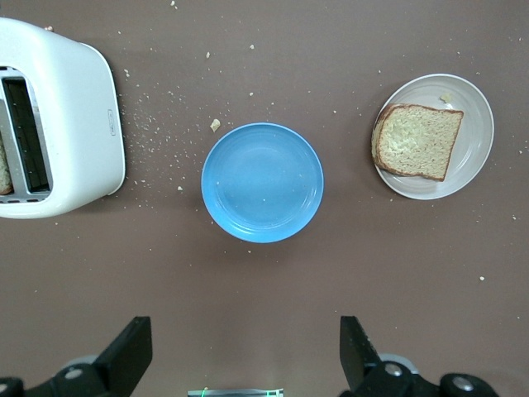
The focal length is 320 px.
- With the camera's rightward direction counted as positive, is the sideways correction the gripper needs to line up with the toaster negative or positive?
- Negative.
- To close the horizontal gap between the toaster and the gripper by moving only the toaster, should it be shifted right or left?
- Right.
